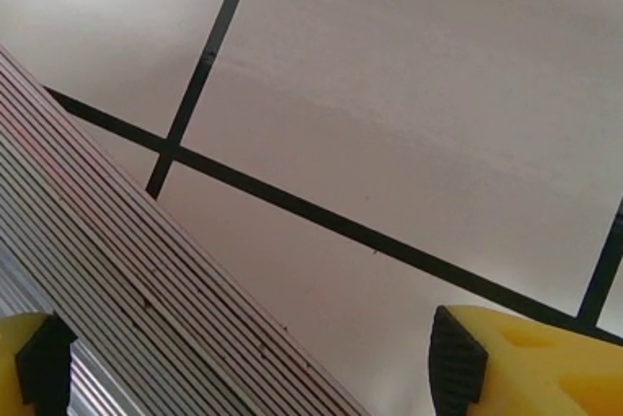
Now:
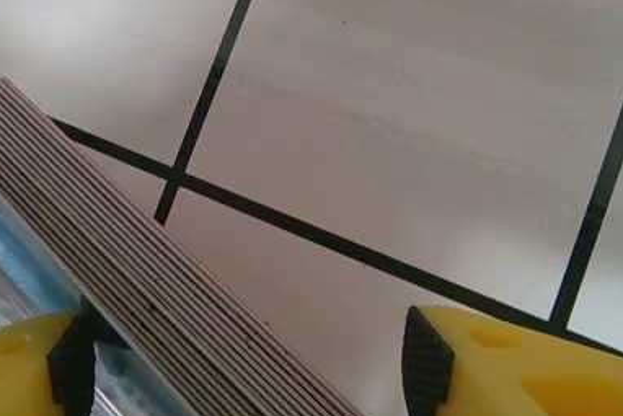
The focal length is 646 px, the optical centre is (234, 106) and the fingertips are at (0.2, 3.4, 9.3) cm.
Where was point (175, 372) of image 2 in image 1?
[170, 378]
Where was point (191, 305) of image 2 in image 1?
[193, 303]
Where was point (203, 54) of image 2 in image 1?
[197, 28]
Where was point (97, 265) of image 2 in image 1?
[81, 249]
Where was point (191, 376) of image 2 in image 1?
[189, 385]
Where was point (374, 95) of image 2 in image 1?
[385, 75]
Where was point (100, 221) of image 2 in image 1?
[86, 197]
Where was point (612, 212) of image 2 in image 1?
out of view
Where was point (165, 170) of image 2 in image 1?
[158, 142]
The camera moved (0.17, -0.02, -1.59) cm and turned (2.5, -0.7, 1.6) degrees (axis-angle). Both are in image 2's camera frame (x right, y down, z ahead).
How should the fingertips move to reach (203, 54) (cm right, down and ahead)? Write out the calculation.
In image 1: (197, 28)
Lens distortion: small
Corrected for the turn = (197, 28) rotated by (-2.5, 0.7, -1.6) degrees = (203, 57)
Parallax in y = 57 - 54 = 3 px, too small to triangulate
Estimated depth ~ 18.2 cm
Right of the camera = (x - centre x) * depth / focal length = (203 - 234) * 18.2 / 646 = -0.9 cm
Down from the camera = (y - centre y) * depth / focal length = (54 - 106) * 18.2 / 646 = -1.5 cm
From the fingertips = (right, down, depth) - fingertips = (-0.9, -1.5, 18.2) - (0.2, 3.4, 9.3) = (-1.1, -4.9, 8.9) cm
Between the fingers? no
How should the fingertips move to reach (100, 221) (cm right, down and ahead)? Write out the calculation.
In image 1: (86, 197)
Lens distortion: small
Corrected for the turn = (86, 197) rotated by (-2.5, 0.7, -1.6) degrees = (96, 230)
Parallax in y = 230 - 221 = 9 px, too small to triangulate
Estimated depth ~ 9.4 cm
Right of the camera = (x - centre x) * depth / focal length = (100 - 234) * 9.4 / 646 = -1.9 cm
Down from the camera = (y - centre y) * depth / focal length = (221 - 106) * 9.4 / 646 = 1.7 cm
From the fingertips = (right, down, depth) - fingertips = (-1.9, 1.7, 9.4) - (0.2, 3.4, 9.3) = (-2.1, -1.7, 0.1) cm
Between the fingers? maybe
